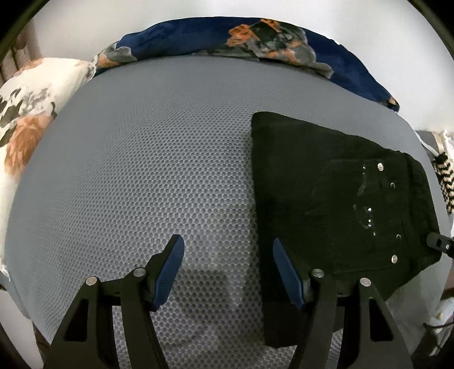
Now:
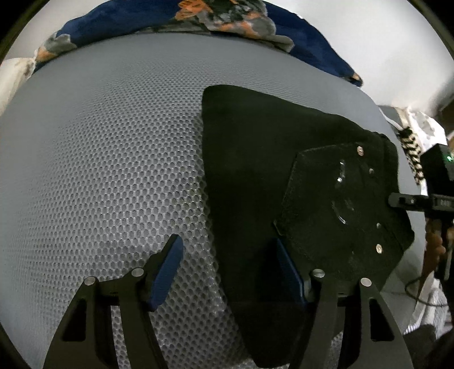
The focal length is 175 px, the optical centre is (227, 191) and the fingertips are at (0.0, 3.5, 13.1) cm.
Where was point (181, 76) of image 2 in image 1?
[232, 99]
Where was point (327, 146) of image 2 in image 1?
[350, 160]
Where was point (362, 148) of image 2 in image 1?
[383, 164]
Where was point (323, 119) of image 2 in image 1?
[347, 139]
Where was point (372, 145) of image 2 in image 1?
[393, 162]
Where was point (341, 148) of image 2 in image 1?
[363, 163]
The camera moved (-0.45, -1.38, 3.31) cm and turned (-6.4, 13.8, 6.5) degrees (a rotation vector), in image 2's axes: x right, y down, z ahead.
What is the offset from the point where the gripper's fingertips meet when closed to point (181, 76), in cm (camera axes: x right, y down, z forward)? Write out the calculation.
Same point in image 1: (232, 99)
Lens distortion: too large to triangulate
Estimated depth ≈ 18.8 cm
Right of the camera ≈ -6.1 cm
Down from the camera ≈ -15.1 cm
Offset = (right, down, depth) − fingertips = (-6.1, -15.1, 18.8) − (0.0, 3.5, 13.1) = (-6.1, -18.6, 5.7) cm
Would closing now pinch that exact spot? no
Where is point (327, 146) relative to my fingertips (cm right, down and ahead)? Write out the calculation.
Same point in image 1: (350, 160)
Lens distortion: too large to triangulate
Estimated depth ≈ 13.6 cm
Right of the camera ≈ 9.0 cm
Down from the camera ≈ -4.1 cm
Offset = (right, down, depth) − fingertips = (9.0, -4.1, 13.6) − (0.0, 3.5, 13.1) = (9.0, -7.6, 0.5) cm
Would closing now pinch that exact spot? no
